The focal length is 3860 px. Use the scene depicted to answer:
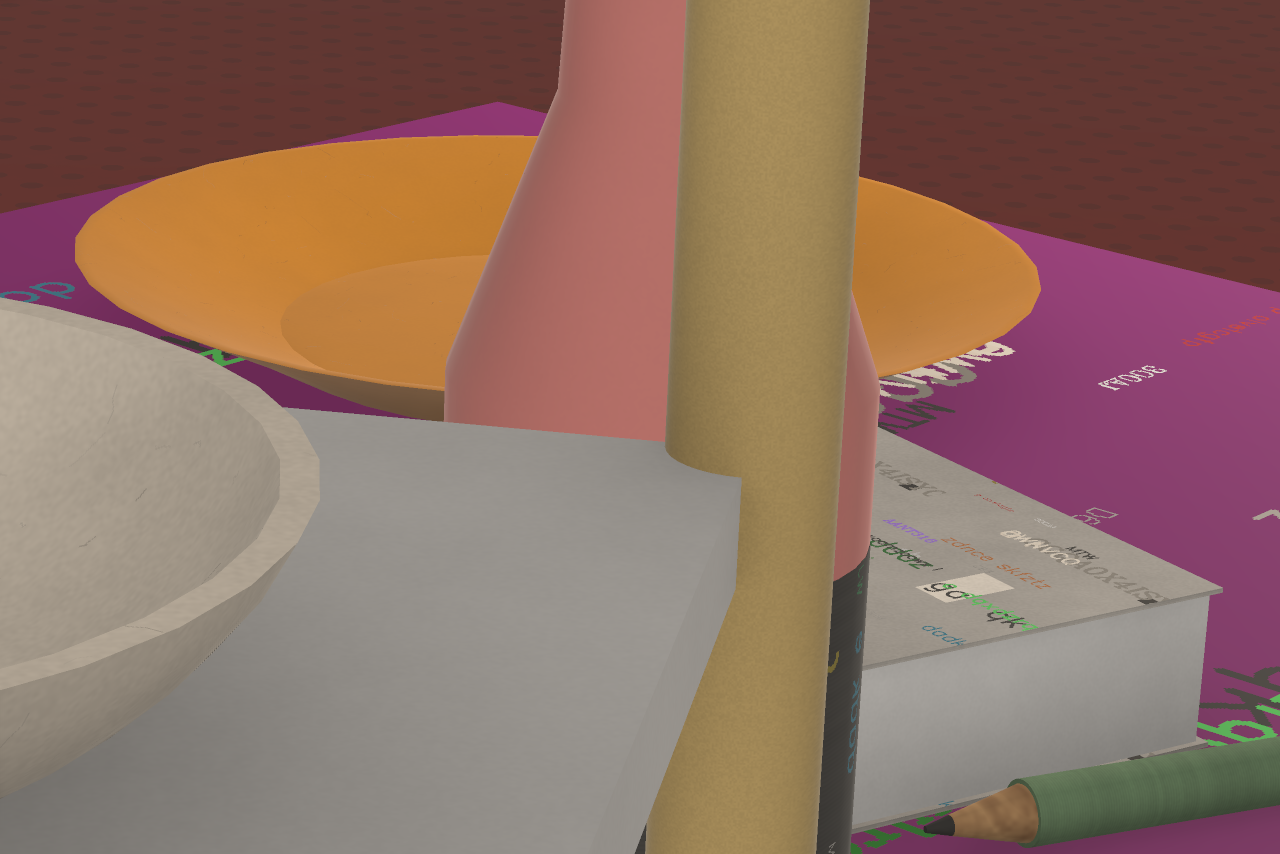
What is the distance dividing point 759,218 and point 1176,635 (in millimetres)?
416

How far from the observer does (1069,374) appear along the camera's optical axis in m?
1.009

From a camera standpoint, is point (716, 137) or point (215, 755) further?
point (716, 137)

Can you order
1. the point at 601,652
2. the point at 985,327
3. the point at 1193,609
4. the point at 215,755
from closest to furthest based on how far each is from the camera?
the point at 215,755 → the point at 601,652 → the point at 1193,609 → the point at 985,327

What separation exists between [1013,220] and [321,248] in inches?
111.30

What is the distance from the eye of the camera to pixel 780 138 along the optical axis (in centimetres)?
35.7

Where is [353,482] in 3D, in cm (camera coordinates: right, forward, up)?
(-2.7, 36.1, -0.5)

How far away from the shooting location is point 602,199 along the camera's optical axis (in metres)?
0.506

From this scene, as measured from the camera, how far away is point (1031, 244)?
3.709 feet

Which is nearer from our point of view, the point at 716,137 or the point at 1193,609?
the point at 716,137

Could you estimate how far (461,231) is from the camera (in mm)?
1087

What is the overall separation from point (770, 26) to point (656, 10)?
0.148m

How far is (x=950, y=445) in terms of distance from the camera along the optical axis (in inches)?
37.34

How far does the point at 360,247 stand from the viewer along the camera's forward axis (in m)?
1.069

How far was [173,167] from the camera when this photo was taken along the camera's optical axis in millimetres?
3901

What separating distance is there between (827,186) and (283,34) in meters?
4.191

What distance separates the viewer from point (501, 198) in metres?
1.102

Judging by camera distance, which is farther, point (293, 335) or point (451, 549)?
point (293, 335)

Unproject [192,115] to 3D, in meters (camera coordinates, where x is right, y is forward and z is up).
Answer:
(-0.477, 4.113, 0.332)

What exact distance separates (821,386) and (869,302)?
0.669 meters

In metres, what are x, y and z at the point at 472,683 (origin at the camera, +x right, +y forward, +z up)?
(-0.014, 0.315, -0.021)

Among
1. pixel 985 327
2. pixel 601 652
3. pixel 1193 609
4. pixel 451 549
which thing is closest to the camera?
pixel 601 652

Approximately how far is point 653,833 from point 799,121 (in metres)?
0.075
